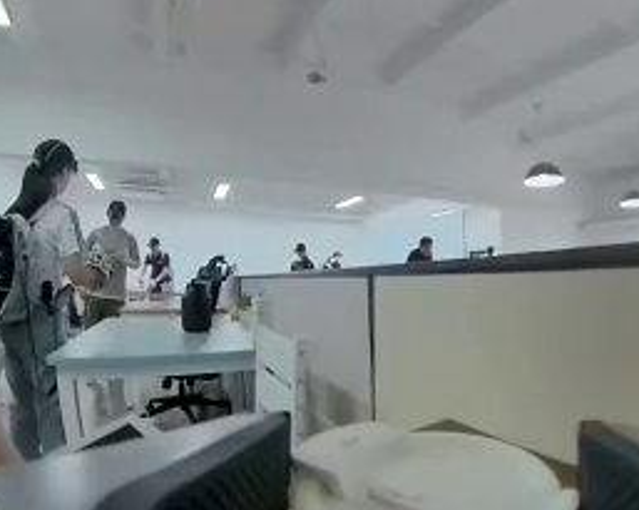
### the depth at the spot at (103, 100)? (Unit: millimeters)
3768mm

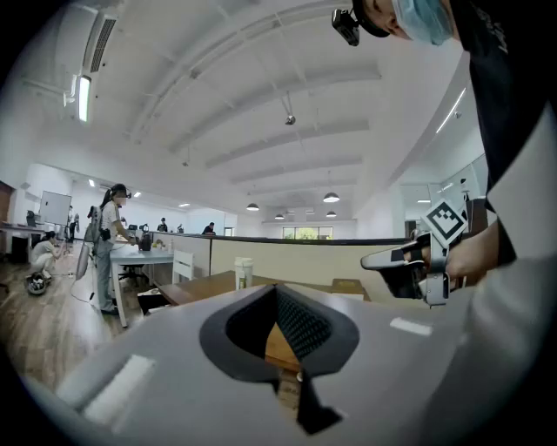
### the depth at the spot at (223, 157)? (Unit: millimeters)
4027mm

